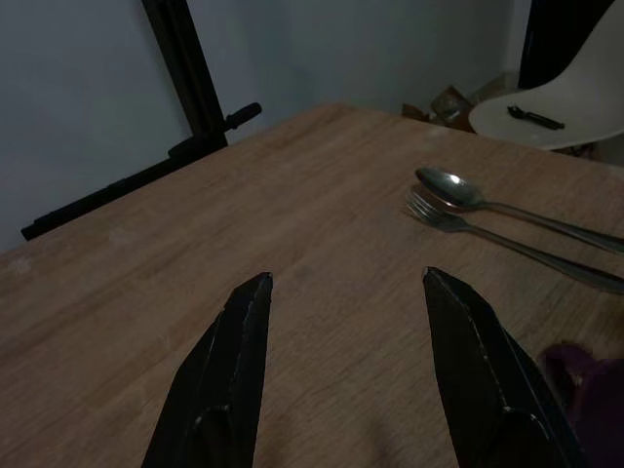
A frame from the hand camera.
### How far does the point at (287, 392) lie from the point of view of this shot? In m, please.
0.233 m

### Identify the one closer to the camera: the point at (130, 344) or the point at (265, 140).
The point at (130, 344)

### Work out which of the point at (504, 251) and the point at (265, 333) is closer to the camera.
The point at (265, 333)

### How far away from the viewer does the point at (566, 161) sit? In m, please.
0.384 m

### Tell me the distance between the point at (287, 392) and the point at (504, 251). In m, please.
0.189 m

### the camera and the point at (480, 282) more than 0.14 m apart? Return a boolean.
True

